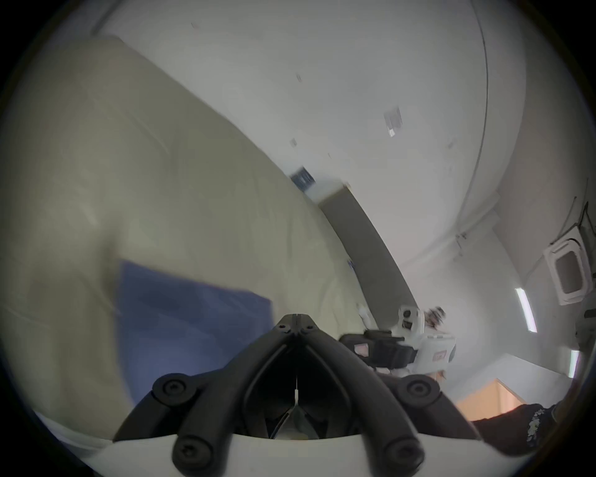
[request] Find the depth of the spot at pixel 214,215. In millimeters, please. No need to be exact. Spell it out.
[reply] three hundred sixty-nine millimetres
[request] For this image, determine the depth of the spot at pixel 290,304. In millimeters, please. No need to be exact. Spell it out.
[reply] four hundred thirty-four millimetres
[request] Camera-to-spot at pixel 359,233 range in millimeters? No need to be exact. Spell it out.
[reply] one thousand two hundred thirty-nine millimetres
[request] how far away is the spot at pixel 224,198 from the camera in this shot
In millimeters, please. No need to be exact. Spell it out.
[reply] four hundred thirty-four millimetres
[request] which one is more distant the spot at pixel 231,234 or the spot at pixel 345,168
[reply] the spot at pixel 345,168
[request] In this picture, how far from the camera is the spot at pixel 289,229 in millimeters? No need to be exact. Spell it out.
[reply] six hundred ninety-five millimetres
